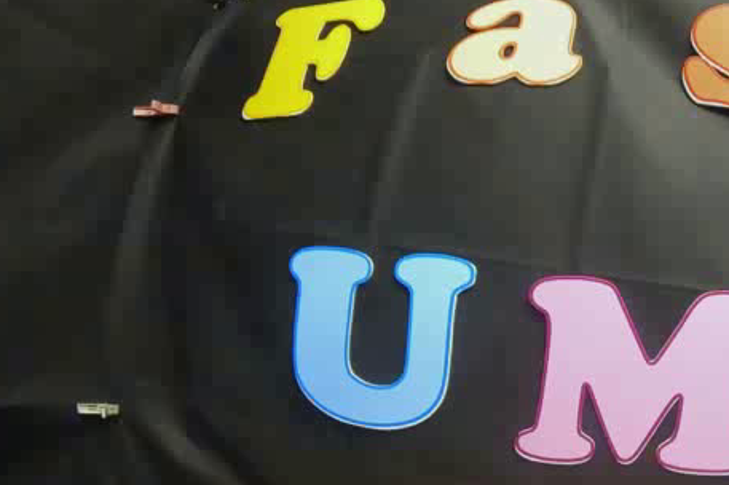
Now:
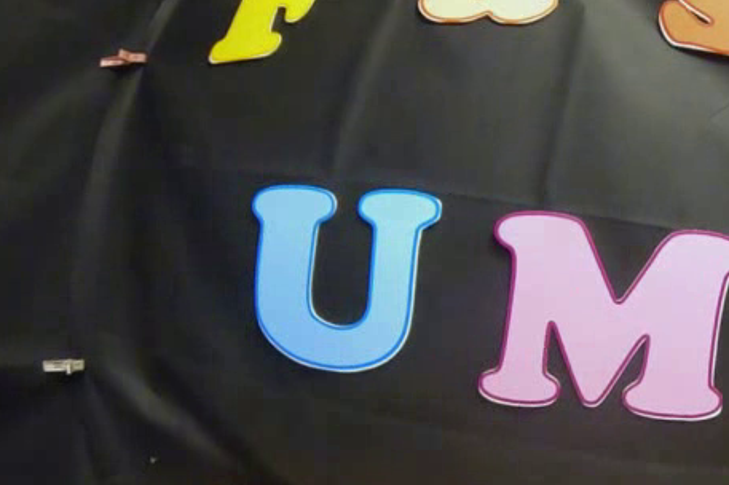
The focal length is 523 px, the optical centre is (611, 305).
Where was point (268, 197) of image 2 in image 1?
[305, 258]
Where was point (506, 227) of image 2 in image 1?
[540, 291]
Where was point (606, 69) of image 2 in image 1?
[633, 128]
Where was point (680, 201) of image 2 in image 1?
[709, 260]
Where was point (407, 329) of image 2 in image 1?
[444, 390]
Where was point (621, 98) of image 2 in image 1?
[648, 158]
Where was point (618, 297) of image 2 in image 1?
[651, 358]
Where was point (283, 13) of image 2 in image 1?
[313, 70]
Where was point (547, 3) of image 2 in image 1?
[573, 64]
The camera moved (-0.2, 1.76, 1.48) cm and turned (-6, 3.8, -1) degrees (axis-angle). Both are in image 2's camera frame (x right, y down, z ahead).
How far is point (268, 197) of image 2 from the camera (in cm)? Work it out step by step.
Match in image 1: (305, 258)
Lens distortion: too large to triangulate
Depth by eye ≈ 69.0 cm
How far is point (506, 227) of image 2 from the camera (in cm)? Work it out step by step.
Match in image 1: (540, 291)
Lens distortion: too large to triangulate
Depth by eye ≈ 70.0 cm
